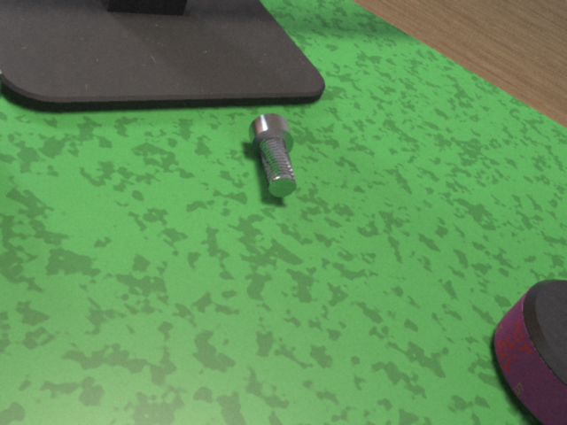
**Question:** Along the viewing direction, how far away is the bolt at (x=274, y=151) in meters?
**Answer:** 0.367

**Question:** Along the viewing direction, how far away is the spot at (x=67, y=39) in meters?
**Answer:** 0.389

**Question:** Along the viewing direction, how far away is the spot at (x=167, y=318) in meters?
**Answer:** 0.283

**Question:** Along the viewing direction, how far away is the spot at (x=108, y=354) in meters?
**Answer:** 0.261

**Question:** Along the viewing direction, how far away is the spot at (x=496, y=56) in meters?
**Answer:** 2.873

